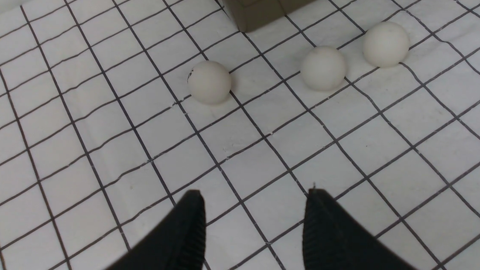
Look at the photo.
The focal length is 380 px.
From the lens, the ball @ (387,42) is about 33.9cm away.
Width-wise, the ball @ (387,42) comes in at 4.0cm.
